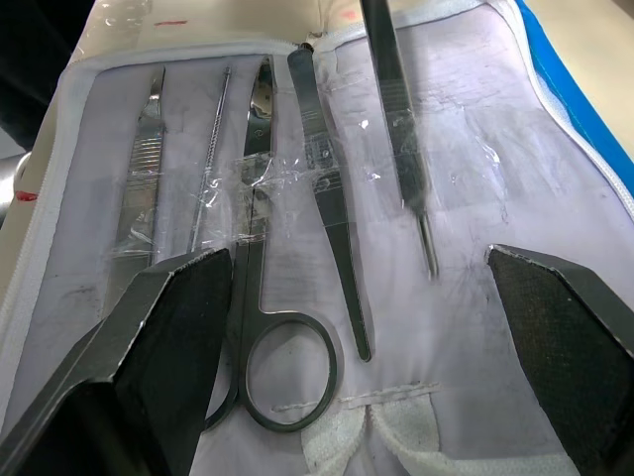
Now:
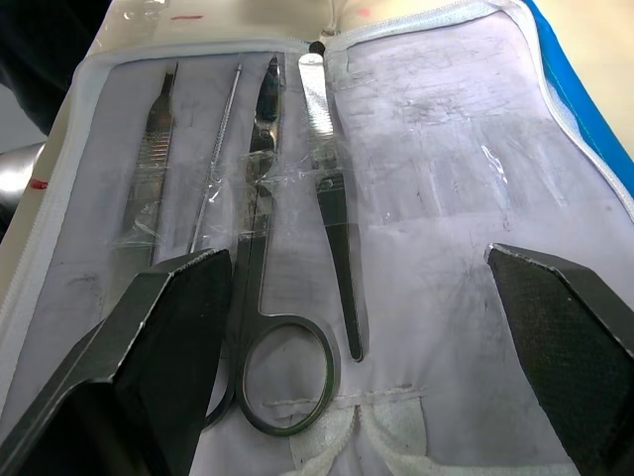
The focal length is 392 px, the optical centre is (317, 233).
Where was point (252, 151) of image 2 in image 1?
[246, 154]
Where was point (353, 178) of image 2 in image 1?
[350, 174]
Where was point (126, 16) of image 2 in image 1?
[107, 22]
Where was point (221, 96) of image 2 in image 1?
[211, 100]
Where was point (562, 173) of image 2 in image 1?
[556, 162]
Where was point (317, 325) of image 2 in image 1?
[321, 324]
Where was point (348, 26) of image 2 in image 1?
[334, 27]
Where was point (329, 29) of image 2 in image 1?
[316, 31]
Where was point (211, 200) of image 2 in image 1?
[208, 206]
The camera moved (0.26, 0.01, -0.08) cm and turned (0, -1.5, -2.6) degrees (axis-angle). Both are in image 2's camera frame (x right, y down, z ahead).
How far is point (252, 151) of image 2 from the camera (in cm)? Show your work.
In image 1: (246, 154)
Lens distortion: small
Without the rotation = (246, 154) rotated by (0, 1.5, 2.6) degrees = (260, 151)
Disparity in x = 260 - 252 = 8 px, too small to triangulate
Estimated depth: about 12.4 cm
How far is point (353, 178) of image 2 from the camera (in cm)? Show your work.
In image 1: (350, 174)
Lens distortion: small
Without the rotation = (350, 174) rotated by (0, 1.5, 2.6) degrees = (363, 176)
Disparity in x = 363 - 353 = 10 px
Pixels from centre = 363 - 317 = 46 px
Depth = (focal length * move right - pixels from centre * move ahead) / disparity = (392 * 0.26 - 46 * (-0.08)) / 10 = (101.92 - (-3.68)) / 10 = 105.6 / 10 = 10.6 cm
